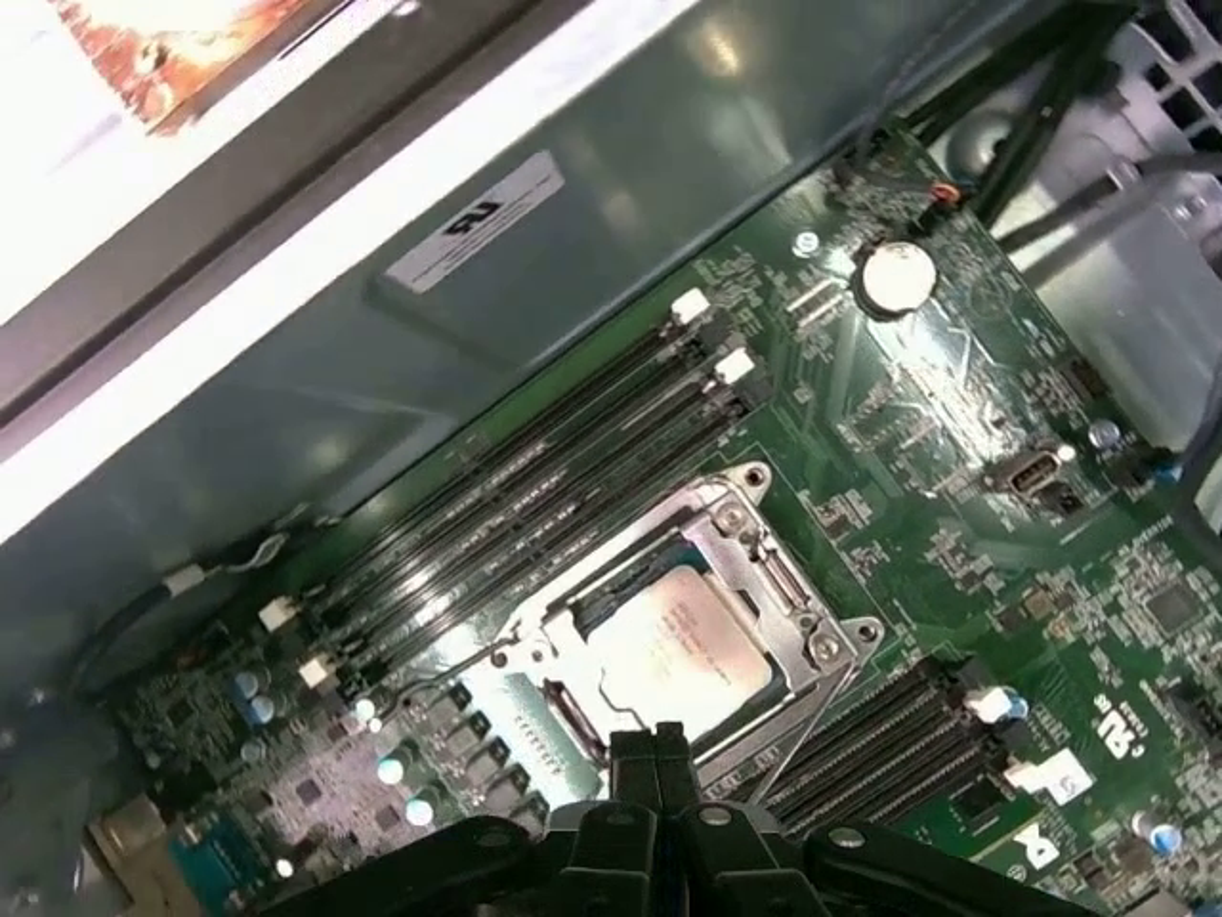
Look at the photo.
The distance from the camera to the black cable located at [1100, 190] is 228 mm.
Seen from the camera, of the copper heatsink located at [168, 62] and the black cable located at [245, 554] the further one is the copper heatsink.
